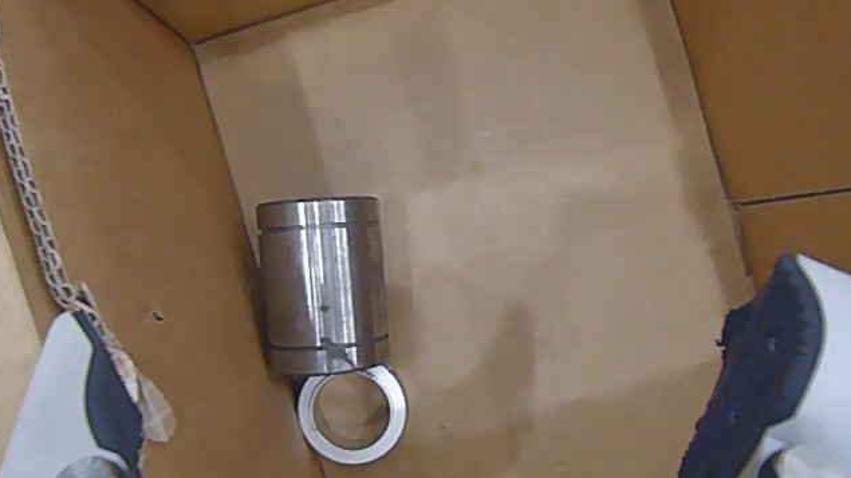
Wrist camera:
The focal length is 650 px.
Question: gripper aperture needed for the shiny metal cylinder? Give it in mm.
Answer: 48

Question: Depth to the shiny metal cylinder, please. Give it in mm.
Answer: 252

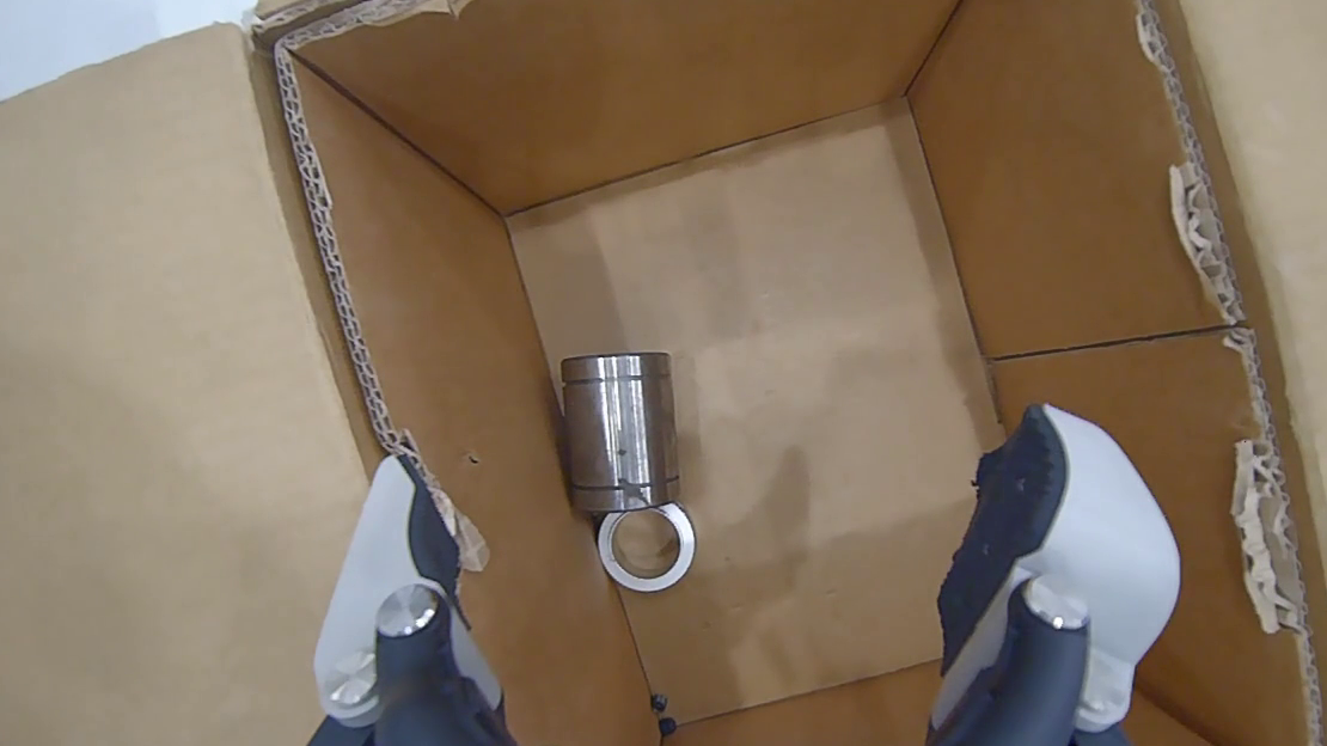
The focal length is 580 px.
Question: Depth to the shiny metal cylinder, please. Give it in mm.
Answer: 252

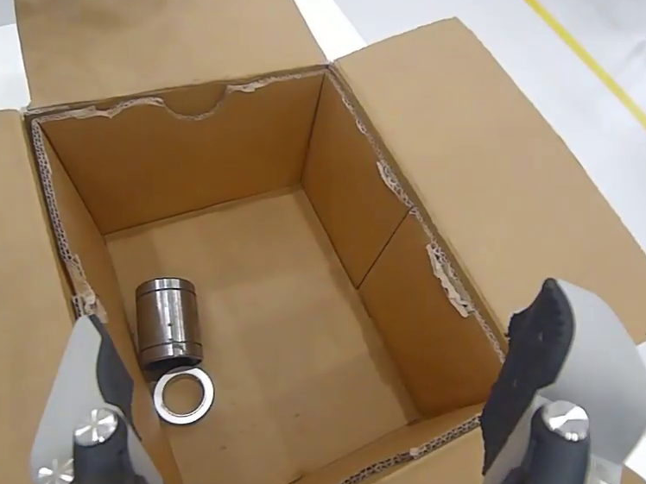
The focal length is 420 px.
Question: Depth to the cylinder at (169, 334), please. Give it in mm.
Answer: 338

